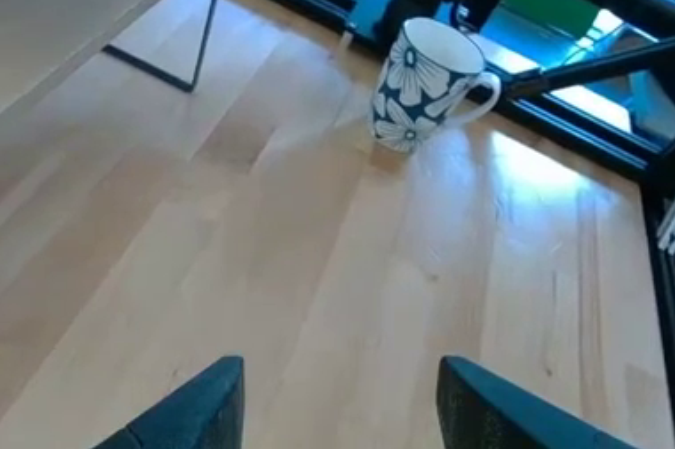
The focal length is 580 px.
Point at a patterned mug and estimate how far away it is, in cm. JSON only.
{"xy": [436, 61], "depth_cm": 51.9}
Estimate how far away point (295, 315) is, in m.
0.435
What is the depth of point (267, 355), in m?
0.407
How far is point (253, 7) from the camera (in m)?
0.678
